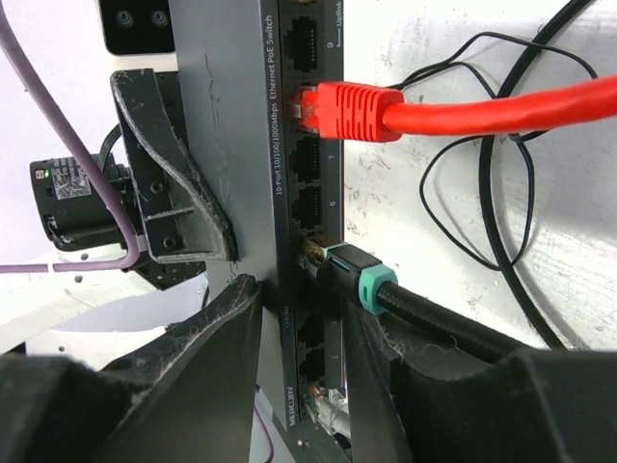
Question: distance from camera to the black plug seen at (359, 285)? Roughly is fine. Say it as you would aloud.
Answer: Eleven centimetres.

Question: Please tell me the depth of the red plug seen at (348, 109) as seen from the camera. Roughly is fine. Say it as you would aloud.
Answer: Ten centimetres.

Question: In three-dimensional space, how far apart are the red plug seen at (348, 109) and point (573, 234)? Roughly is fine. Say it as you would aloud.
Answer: Eighteen centimetres.

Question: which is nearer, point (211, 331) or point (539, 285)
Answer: Point (211, 331).

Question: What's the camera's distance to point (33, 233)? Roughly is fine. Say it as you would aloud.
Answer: Seventy-three centimetres.

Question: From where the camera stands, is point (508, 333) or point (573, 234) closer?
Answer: Point (573, 234).

